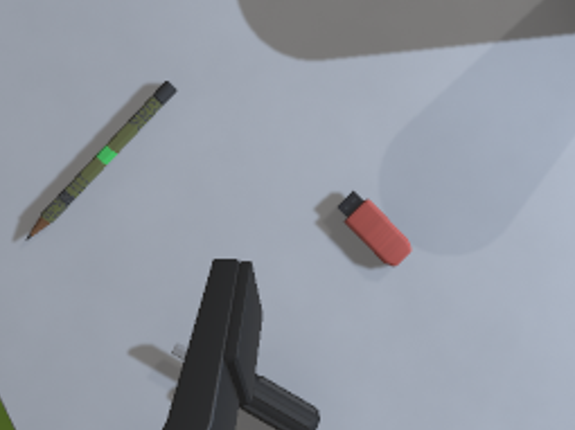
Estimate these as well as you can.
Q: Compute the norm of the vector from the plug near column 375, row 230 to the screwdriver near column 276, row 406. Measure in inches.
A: about 4.5 inches
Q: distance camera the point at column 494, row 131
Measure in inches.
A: about 13.7 inches
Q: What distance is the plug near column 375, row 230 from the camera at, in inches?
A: about 13.5 inches
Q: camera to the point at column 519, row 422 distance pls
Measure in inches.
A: about 13.9 inches
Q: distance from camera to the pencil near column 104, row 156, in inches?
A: about 13.7 inches
